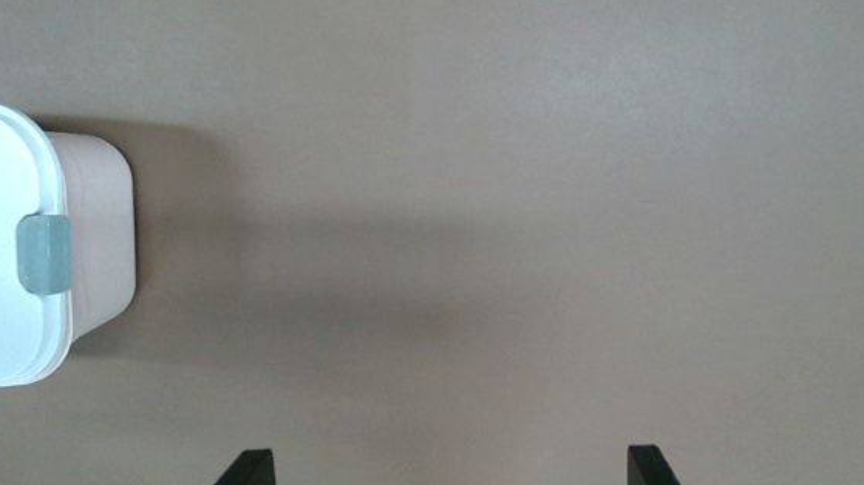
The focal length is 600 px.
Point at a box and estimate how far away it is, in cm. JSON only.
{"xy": [33, 254], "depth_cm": 40.9}
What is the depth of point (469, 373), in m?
0.64
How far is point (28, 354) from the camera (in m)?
0.50
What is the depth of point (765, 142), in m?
0.58
